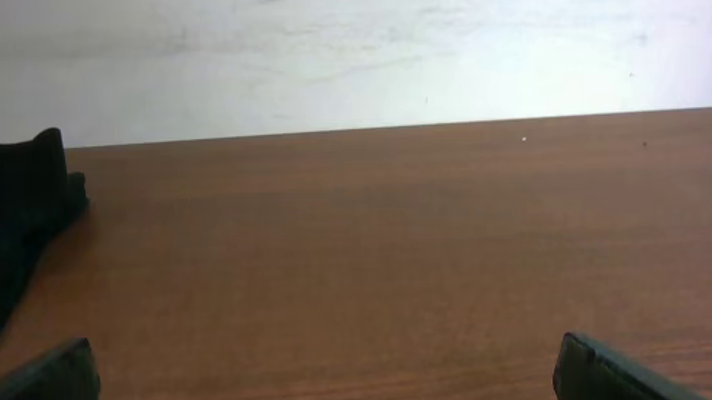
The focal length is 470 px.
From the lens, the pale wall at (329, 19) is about 558 millimeters away.
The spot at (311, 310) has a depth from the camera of 349 millimeters.
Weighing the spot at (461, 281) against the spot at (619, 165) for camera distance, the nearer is the spot at (461, 281).
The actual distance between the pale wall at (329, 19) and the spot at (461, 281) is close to 354 millimeters.
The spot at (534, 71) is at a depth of 613 millimeters.
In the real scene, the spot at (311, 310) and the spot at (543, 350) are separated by 161 millimeters, point to point.
